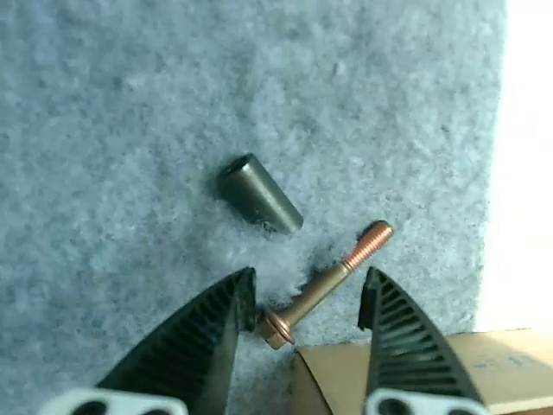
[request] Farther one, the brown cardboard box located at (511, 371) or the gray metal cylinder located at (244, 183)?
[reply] the brown cardboard box
